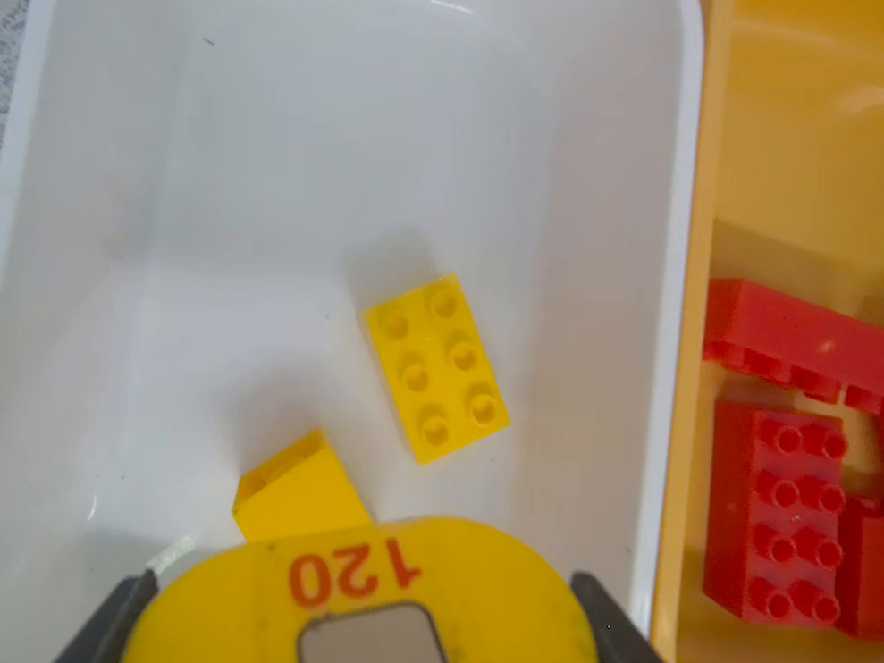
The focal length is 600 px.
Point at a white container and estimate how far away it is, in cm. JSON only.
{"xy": [358, 75], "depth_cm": 20.7}
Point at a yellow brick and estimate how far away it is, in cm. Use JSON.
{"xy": [448, 398], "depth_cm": 18.5}
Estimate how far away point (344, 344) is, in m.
0.202
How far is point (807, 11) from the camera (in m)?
0.216
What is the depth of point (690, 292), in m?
0.149
